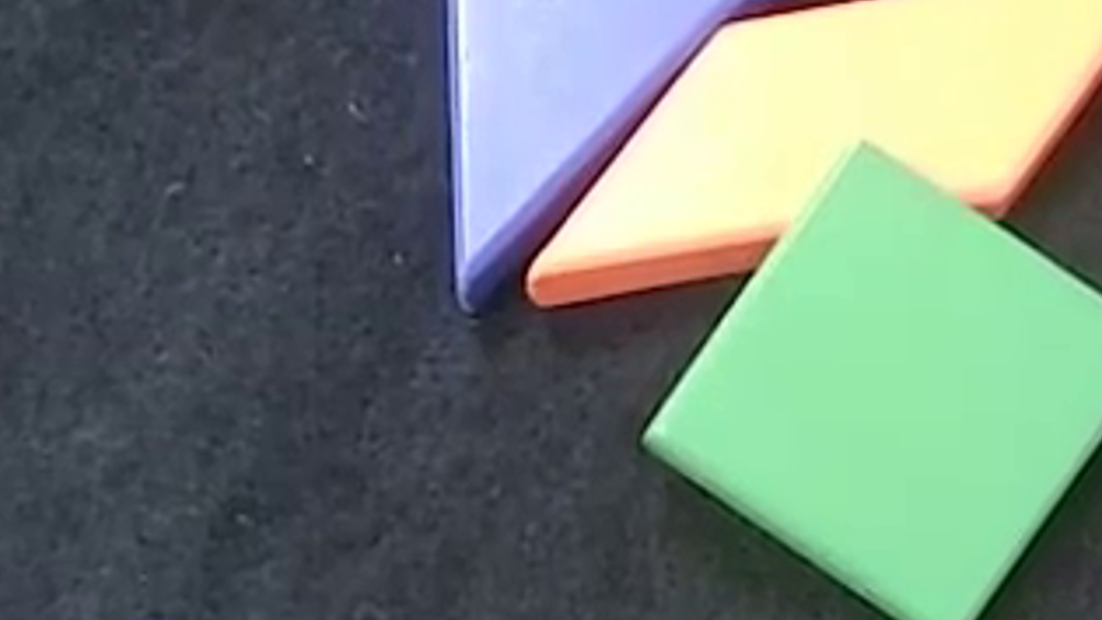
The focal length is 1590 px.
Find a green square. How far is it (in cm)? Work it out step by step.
Location: (911, 380)
Opposite edges: (798, 548), (1010, 235)
Apparent size = √((1010 − 798)² + (548 − 235)²) = 378 px
Actual size ≈ 3.5 cm
Distance from the camera = focal length × actual size ÷ apparent size = 1590 × 3.5 ÷ 378 = 14.7 cm
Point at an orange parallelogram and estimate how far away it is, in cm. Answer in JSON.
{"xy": [967, 75], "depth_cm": 15.8}
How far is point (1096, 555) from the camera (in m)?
0.155
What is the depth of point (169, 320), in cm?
16.9
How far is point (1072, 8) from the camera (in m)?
0.160
